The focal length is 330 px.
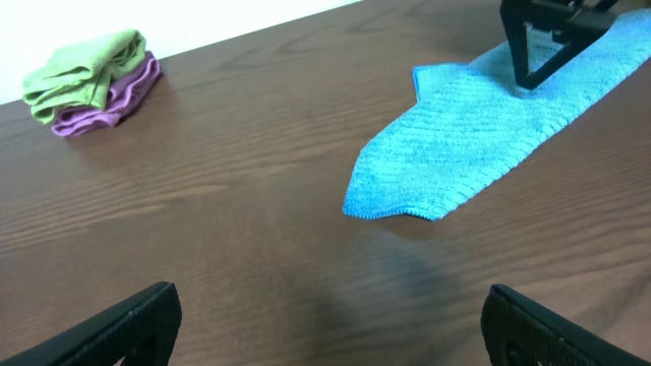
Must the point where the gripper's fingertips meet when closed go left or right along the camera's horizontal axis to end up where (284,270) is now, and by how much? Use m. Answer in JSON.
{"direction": "left", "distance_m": 0.031}

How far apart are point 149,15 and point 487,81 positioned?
518 millimetres

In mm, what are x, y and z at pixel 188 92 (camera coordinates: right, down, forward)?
(-194, -128, 459)

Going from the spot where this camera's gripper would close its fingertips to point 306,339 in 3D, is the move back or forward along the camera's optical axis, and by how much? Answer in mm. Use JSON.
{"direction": "forward", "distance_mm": 115}

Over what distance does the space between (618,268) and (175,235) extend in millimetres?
327

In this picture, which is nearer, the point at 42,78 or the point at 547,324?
the point at 547,324

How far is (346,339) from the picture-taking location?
0.676 feet

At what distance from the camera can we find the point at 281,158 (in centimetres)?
33.1

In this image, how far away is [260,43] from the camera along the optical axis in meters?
0.52

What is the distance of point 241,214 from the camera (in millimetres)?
291

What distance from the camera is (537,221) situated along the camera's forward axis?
23.7 centimetres

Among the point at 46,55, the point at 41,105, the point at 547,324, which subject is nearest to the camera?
the point at 547,324

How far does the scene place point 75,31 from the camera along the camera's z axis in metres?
0.52

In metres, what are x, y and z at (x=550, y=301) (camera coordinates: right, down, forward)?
(0.136, 0.072, 0.200)

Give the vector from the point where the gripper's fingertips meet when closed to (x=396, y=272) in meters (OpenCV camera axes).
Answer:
(0.049, 0.028, 0.134)

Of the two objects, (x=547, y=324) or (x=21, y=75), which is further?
(x=21, y=75)

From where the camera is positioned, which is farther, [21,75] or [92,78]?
[21,75]

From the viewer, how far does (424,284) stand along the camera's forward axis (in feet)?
0.72

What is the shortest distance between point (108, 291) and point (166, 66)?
39.6cm

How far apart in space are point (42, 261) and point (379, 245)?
0.30 m

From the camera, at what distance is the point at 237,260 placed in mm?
259

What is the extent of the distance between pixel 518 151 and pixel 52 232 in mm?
437

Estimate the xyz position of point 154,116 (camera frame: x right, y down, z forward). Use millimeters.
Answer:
(-228, -89, 431)

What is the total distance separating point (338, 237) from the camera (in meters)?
0.26

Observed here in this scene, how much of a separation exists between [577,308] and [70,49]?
58.1cm

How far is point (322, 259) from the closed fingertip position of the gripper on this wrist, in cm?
15.3

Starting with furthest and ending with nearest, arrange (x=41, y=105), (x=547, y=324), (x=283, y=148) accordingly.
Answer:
(x=41, y=105) → (x=283, y=148) → (x=547, y=324)
